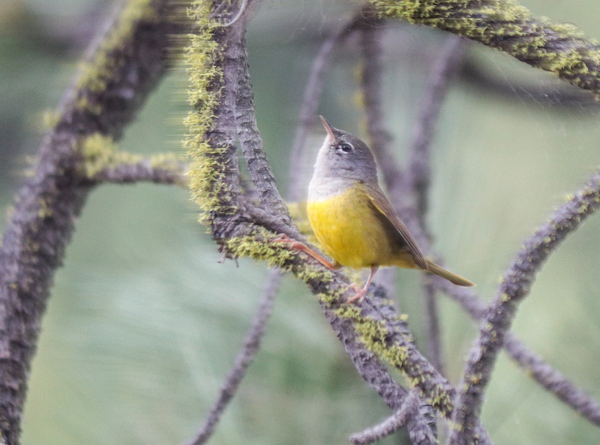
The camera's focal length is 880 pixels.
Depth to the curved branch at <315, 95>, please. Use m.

0.536 m

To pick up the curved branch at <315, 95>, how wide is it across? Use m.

0.010 m

